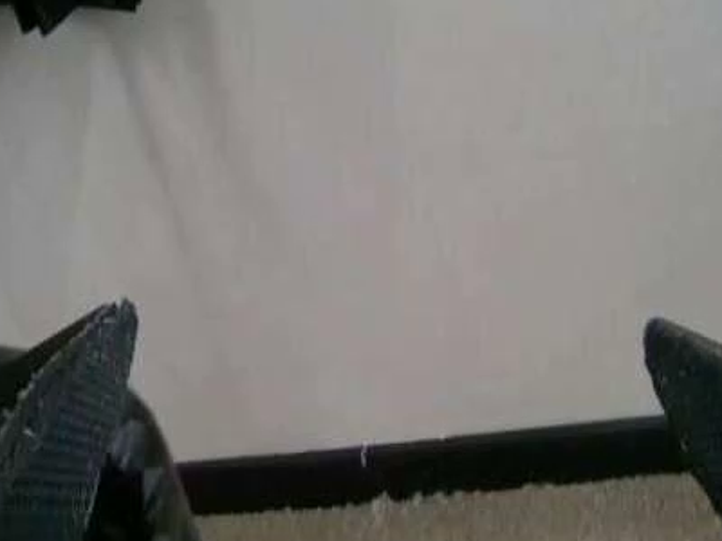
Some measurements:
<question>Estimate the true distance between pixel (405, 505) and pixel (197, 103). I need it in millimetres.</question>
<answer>357 millimetres</answer>
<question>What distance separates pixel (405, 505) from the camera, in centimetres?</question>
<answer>59.6 centimetres</answer>
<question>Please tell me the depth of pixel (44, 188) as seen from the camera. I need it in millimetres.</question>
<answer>486 millimetres</answer>
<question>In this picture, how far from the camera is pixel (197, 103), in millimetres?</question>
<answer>466 millimetres</answer>
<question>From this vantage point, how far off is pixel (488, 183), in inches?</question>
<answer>19.6 inches</answer>
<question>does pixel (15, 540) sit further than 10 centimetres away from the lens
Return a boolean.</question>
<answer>false</answer>
